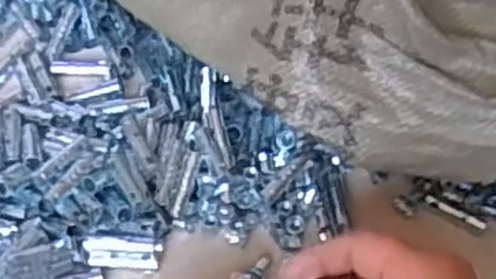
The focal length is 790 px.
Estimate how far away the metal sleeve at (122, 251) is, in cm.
48.1
